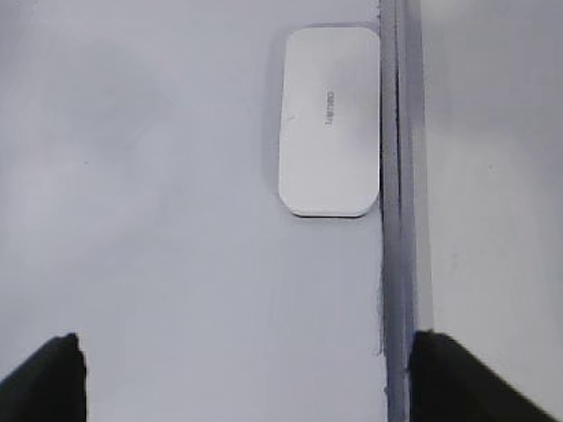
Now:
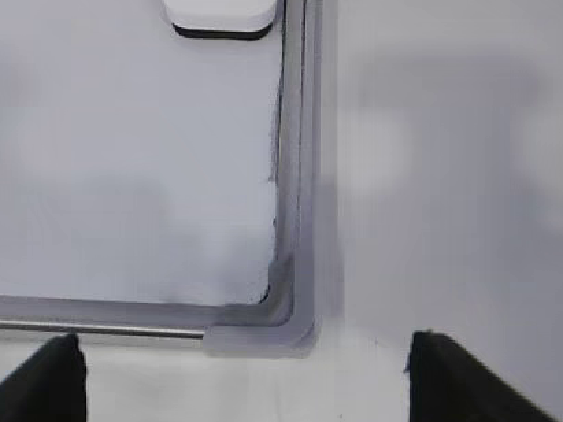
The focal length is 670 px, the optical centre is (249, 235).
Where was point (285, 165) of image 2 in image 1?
[390, 337]
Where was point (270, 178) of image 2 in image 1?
[379, 351]
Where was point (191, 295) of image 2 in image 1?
out of view
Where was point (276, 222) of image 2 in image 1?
[386, 391]
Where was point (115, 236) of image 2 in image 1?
[258, 403]
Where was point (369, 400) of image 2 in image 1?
out of view
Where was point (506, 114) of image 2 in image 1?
out of view
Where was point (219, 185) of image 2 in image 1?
[337, 356]
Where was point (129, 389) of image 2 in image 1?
out of view
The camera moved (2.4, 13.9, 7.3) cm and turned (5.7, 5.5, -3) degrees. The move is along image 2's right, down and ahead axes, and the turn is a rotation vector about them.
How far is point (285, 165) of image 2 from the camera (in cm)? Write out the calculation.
Match in image 1: (390, 337)
Lens distortion: small
Without the rotation = (390, 337) rotated by (-5.7, -5.5, 3) degrees = (319, 410)
Shift in y = 410 − 165 = 245 px
Pixels from centre = 410 − 235 = 175 px
Depth = (focal length × move down − pixels from centre × move ahead) ÷ shift = (670 × 13.9 − 175 × 7.3) ÷ 245 = (9313 − 1277.5) ÷ 245 = 8035.5 ÷ 245 = 32.8 cm
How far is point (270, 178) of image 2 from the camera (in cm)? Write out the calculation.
Match in image 1: (379, 351)
Lens distortion: small
Without the rotation = (379, 351) rotated by (-5.7, -5.5, 3) degrees = (307, 424)
Shift in y = 424 − 178 = 246 px
Pixels from centre = 424 − 235 = 189 px
Depth = (focal length × move down − pixels from centre × move ahead) ÷ shift = (670 × 13.9 − 189 × 7.3) ÷ 246 = (9313 − 1379.7) ÷ 246 = 7933.3 ÷ 246 = 32.2 cm
